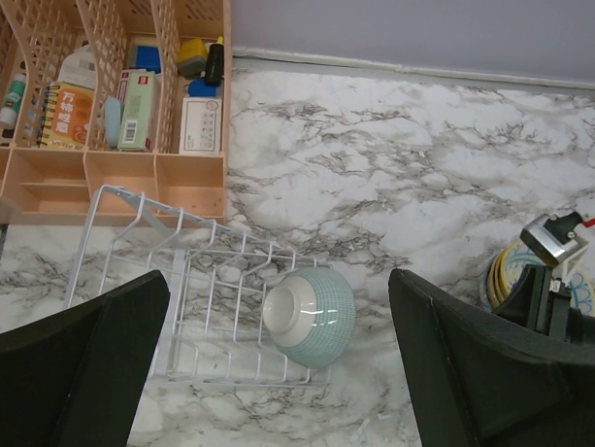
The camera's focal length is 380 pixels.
> Say which is more distant from the camera: the point at 278,77 or the point at 147,443. Answer in JSON.
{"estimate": "point at 278,77"}
> Tell me which of the teal bowl @ 313,316 and the point at 383,203 sits nearer to the lens. Answer in JSON.
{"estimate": "teal bowl @ 313,316"}
> How far away does the yellow-and-blue rimmed bowl @ 507,274 sit from the point where this was shot, in centimetres? No need to be exact. Answer in JSON.
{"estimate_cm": 47}
> distance camera the point at 422,96
Report lengths in centimetres. No need to be exact. Answer in JSON.
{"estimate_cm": 66}
> What distance separates the point at 142,328 from the yellow-and-blue rimmed bowl @ 507,274, in centimetres? No need to be exact. Answer in JSON.
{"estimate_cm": 47}
> Say the depth of the point at 475,435. Report lengths in centimetres. No need to be exact. Answer in JSON.
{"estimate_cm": 8}
